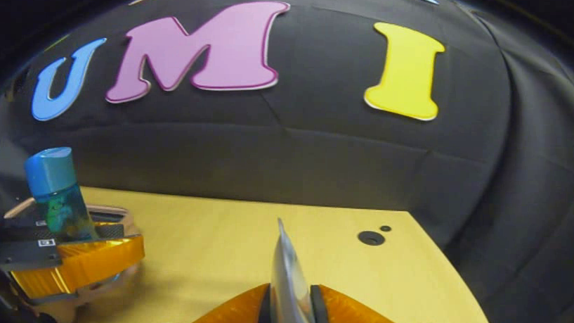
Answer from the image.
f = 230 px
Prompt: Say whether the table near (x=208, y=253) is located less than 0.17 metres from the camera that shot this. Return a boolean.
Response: false

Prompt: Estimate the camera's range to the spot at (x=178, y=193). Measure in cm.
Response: 52.4 centimetres

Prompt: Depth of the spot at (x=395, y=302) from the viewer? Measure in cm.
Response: 23.7 centimetres

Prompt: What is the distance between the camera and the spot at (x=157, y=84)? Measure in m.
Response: 0.393 metres

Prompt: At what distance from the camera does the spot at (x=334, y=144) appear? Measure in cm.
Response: 45.7 centimetres

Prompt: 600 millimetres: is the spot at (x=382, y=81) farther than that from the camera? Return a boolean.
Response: false

